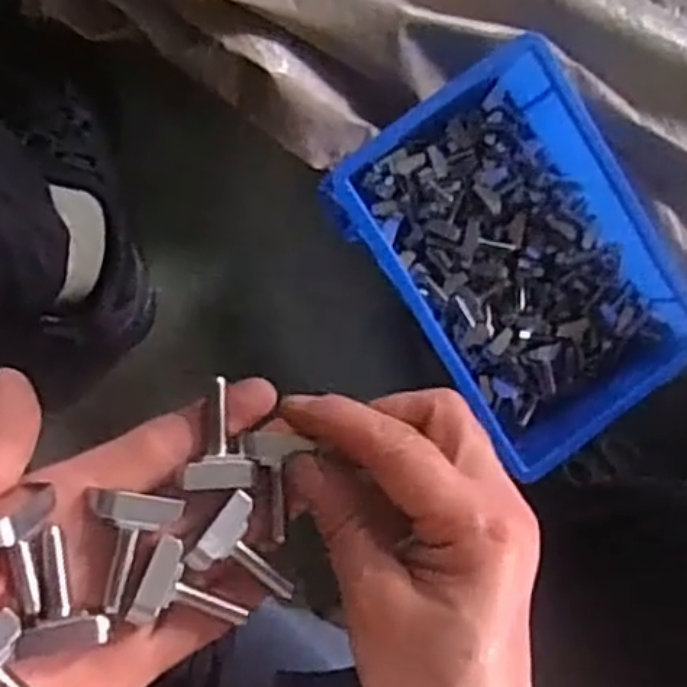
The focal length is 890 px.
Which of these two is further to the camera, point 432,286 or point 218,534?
point 432,286

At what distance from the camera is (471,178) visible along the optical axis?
2.044 feet

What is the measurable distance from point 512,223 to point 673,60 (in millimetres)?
179

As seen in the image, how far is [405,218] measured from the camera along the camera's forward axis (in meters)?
0.622

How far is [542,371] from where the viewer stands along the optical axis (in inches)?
25.08

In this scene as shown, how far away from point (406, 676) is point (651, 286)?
0.439 metres

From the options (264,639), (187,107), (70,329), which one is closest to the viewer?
(264,639)

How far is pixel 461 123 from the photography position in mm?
625

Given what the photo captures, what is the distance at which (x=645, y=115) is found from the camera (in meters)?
0.645

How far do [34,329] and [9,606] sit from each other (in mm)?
277

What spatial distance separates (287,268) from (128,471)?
1.300ft

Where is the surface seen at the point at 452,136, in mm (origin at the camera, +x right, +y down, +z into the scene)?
(77, -146, 625)

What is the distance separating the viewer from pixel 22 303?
490 millimetres

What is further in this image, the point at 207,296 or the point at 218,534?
the point at 207,296

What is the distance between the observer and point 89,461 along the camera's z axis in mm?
276

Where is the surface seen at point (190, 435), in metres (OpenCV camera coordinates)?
(-0.048, 0.029, 0.288)

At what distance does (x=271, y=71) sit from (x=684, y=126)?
321 millimetres

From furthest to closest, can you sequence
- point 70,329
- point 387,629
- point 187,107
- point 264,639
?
point 187,107, point 70,329, point 264,639, point 387,629

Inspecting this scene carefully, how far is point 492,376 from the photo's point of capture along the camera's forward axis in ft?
2.105

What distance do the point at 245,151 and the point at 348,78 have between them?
3.52 inches

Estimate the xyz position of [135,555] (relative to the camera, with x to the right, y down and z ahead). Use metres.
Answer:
(-0.062, 0.064, 0.272)

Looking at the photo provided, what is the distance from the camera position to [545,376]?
63.7cm
